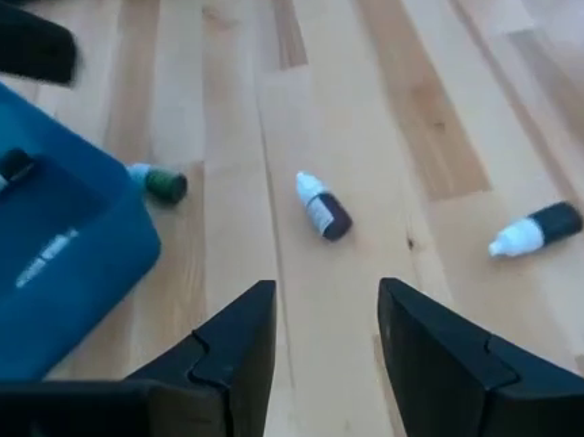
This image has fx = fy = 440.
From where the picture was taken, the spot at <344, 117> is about 31 cm away.
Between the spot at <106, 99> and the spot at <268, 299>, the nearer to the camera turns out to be the spot at <268, 299>.
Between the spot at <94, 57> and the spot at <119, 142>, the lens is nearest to the spot at <119, 142>.
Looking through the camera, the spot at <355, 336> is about 23 cm away.
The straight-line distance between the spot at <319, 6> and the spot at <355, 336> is 30 cm.
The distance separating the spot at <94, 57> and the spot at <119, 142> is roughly 13 cm.
